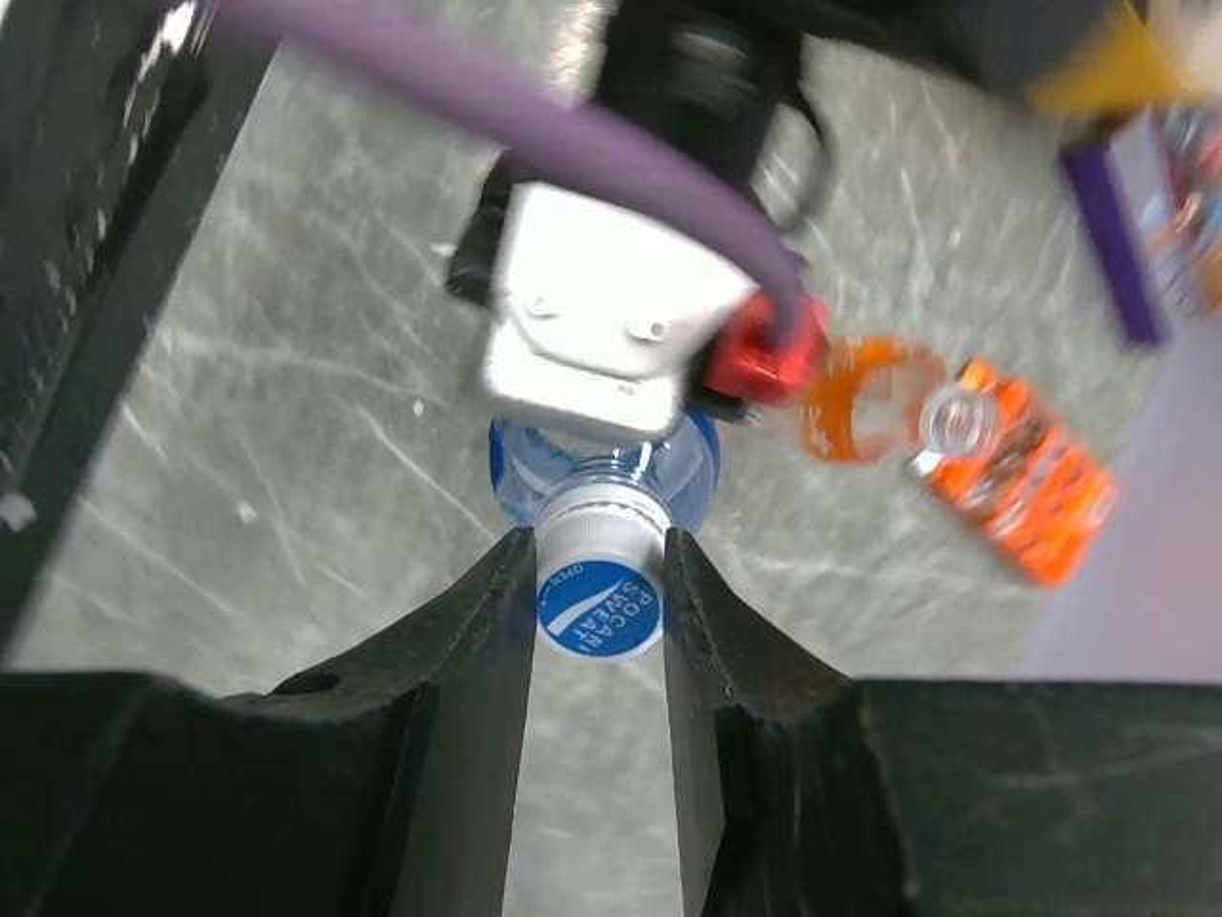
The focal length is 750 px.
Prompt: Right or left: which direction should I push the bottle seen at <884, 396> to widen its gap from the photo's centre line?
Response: right

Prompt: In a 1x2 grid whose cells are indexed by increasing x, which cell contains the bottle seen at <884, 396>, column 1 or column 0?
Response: column 1

